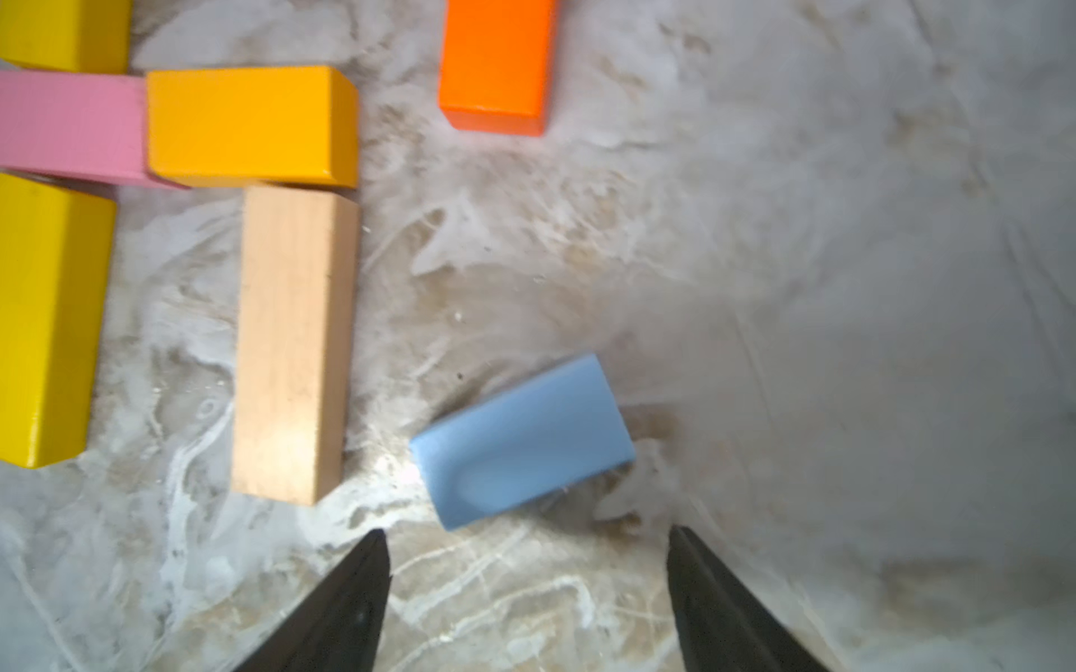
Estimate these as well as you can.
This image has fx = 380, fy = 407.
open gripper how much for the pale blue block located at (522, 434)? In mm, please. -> 30 mm.
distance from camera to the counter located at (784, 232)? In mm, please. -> 108 mm.
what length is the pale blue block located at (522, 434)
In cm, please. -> 6.0 cm.
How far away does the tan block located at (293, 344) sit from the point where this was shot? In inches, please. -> 4.5 in.
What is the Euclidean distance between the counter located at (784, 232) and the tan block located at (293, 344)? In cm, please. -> 14.8 cm.
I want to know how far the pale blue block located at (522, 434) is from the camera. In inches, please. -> 4.2 in.
